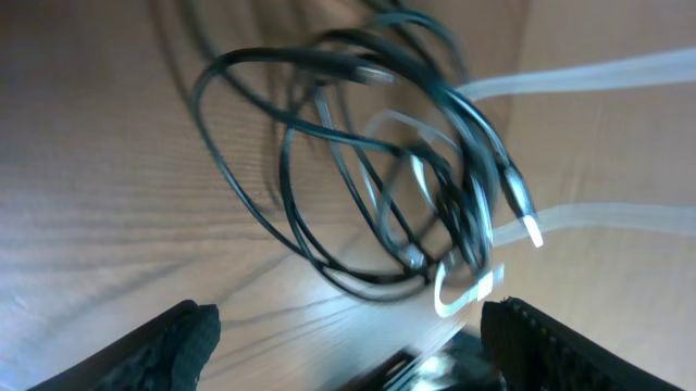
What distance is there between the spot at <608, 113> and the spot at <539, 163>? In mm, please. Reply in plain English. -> Looks like 157mm.
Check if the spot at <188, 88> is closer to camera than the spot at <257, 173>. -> yes
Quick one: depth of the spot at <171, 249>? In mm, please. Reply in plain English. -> Somewhere near 210mm.
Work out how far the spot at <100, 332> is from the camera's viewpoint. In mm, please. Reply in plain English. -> Its depth is about 186mm.
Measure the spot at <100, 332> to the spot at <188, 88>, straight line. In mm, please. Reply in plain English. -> They're about 141mm apart.
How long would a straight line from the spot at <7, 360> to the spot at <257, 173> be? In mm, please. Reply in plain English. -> 157mm
